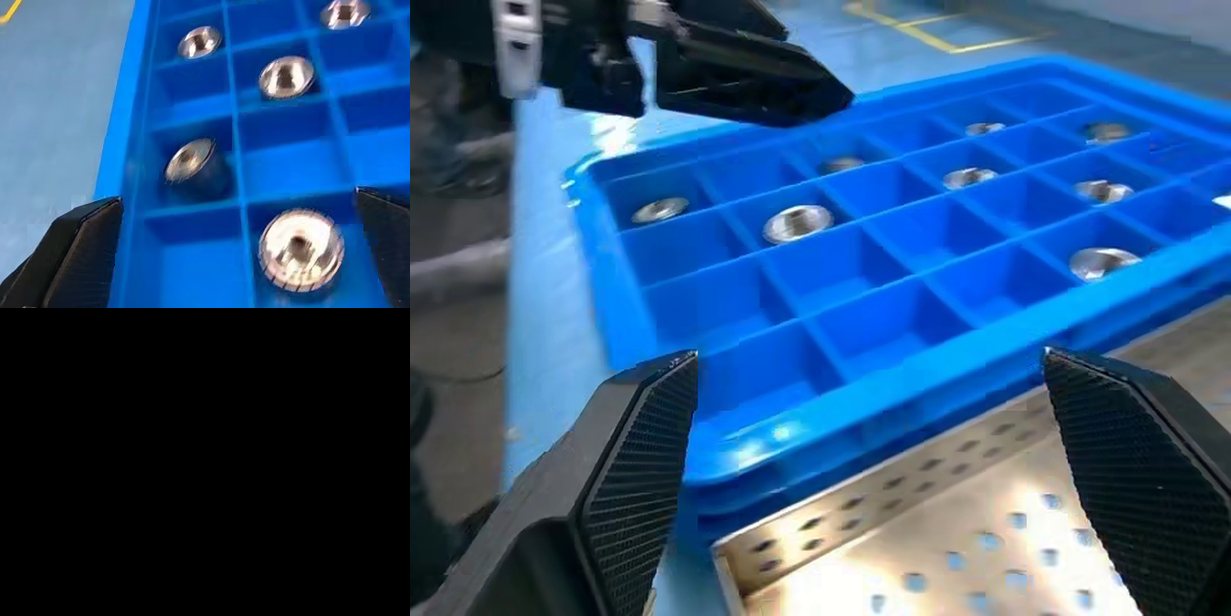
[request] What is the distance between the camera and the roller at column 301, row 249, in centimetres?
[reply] 15.9 centimetres
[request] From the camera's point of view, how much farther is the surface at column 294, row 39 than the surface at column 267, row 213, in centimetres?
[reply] 4.8 centimetres
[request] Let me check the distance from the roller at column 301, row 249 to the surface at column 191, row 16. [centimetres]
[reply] 17.1 centimetres
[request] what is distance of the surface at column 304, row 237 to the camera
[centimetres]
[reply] 16.0 centimetres
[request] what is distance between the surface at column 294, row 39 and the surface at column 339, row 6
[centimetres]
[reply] 4.2 centimetres
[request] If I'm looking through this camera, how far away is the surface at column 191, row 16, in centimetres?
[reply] 24.7 centimetres
